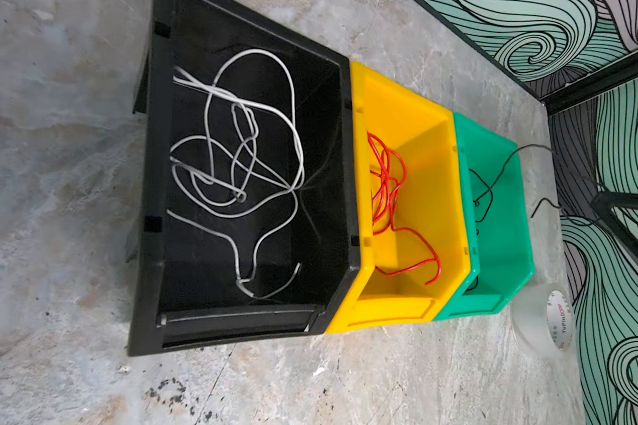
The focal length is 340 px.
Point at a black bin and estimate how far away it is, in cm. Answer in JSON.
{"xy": [203, 297], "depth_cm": 22.6}
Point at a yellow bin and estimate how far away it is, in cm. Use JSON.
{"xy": [397, 115], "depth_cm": 29.3}
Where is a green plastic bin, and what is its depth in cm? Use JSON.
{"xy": [498, 224], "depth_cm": 39.2}
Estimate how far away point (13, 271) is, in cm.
17.6
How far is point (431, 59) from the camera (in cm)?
44.9
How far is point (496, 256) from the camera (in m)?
0.391
